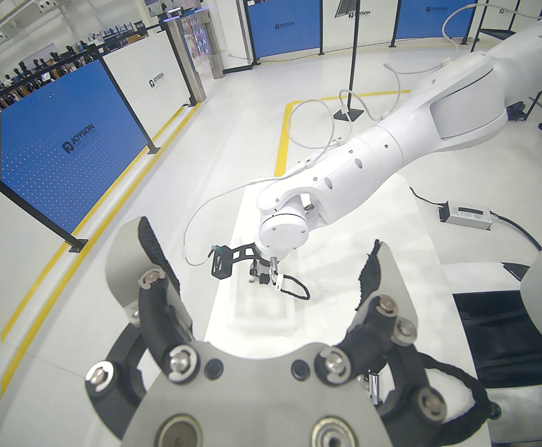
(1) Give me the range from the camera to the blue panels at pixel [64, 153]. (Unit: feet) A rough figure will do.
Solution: Approx. 5 feet.
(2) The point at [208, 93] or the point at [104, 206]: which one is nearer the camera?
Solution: The point at [104, 206].
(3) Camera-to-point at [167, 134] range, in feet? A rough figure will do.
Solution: Approx. 10 feet.
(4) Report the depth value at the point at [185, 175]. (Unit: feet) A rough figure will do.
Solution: Approx. 7 feet.
